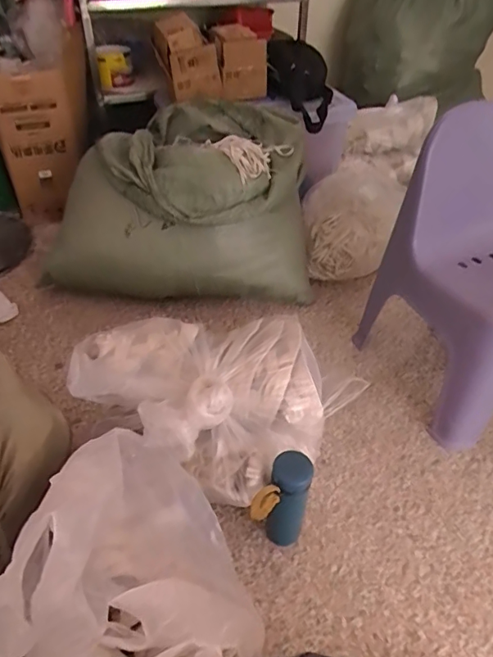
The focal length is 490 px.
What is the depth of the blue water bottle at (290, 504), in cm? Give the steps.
Endpoints: (295, 451), (280, 546)
Actual size ≈ 16.3 cm
Size in pixels = √((295 - 280)² + (546 - 451)²) = 96 px
Distance = focal length × actual size / size in pixels = 490 × 16.3 / 96 = 83.2 cm
